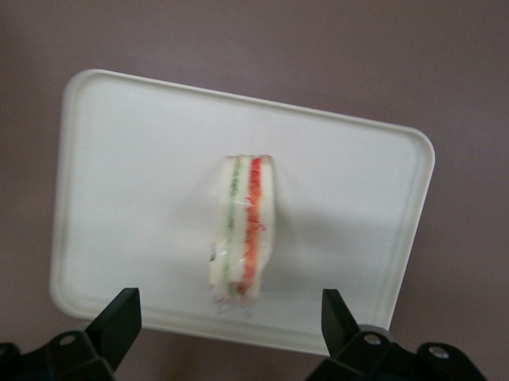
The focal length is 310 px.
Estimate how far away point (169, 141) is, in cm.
32.1
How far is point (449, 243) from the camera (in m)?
0.343
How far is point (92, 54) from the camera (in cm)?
30.8
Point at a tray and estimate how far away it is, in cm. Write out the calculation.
Position in the image: (145, 144)
Edge pixels: (58, 187), (410, 248)
Apparent span = √((410 - 58)² + (248 - 187)²) = 357 px
Physical span ≈ 39.1 cm
Distance from the camera = focal length × physical span / apparent span = 310 × 39.1 / 357 = 34.0 cm
